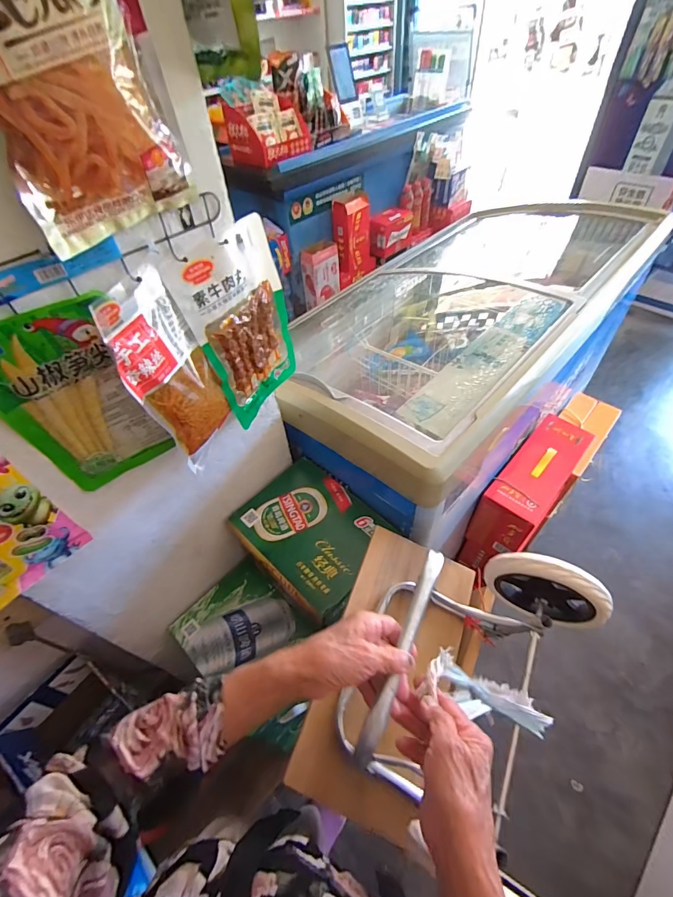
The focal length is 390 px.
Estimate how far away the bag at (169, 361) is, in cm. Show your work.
Edge pixels: (116, 286), (206, 445)
Real size ≈ 23.0 cm
Size in pixels = √((206 − 116)² + (445 − 286)²) = 183 px
Depth = focal length × real size / size in pixels = 390 × 23.0 / 183 = 49.0 cm
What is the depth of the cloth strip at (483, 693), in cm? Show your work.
Edge pixels: (429, 664), (547, 729)
Real size ≈ 14.5 cm
Size in pixels = √((547 − 429)² + (729 − 664)²) = 135 px
Depth = focal length × real size / size in pixels = 390 × 14.5 / 135 = 41.9 cm
